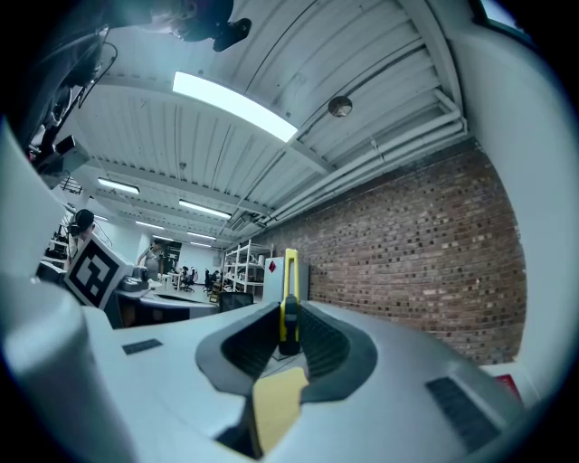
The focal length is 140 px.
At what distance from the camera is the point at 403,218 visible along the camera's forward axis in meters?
1.24

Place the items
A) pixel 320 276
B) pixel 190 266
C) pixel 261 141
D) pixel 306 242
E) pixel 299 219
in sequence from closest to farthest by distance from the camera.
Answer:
pixel 261 141 → pixel 320 276 → pixel 306 242 → pixel 299 219 → pixel 190 266

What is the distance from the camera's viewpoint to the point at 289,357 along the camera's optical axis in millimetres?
1559

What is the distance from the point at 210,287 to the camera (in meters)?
4.75

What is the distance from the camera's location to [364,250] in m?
1.54

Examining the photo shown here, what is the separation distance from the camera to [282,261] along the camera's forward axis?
183.6 centimetres

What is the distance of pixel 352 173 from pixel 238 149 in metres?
1.54

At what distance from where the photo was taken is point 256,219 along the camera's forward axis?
338.6cm

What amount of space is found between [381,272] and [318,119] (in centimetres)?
181.9

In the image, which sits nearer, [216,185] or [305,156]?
[305,156]

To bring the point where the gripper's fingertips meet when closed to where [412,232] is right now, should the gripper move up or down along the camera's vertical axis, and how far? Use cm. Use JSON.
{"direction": "up", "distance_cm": 6.3}

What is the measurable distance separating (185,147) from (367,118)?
2.40 m

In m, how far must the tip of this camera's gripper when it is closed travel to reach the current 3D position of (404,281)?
1.56

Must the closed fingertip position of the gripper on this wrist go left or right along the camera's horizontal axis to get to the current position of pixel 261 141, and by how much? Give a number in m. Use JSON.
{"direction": "left", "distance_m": 0.388}

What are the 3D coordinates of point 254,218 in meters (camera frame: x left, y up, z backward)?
(0.947, 0.393, -3.395)

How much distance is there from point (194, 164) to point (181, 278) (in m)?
5.05

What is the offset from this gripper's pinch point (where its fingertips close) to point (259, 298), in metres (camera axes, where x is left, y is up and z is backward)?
(0.793, -1.539, -3.009)

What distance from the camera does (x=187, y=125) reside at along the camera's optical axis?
1.17m

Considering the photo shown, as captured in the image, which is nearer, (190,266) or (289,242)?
(289,242)

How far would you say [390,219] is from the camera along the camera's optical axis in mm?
1352

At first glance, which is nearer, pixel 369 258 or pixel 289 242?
pixel 369 258

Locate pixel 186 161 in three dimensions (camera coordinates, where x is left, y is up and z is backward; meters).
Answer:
(1.702, 1.176, -1.745)

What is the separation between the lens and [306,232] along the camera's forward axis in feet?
8.08

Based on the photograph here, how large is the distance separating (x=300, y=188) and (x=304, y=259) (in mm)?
1324

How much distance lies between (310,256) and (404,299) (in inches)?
57.75

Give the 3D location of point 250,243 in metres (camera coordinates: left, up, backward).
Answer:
(0.885, -0.210, -2.823)

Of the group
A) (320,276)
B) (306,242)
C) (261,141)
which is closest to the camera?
(261,141)
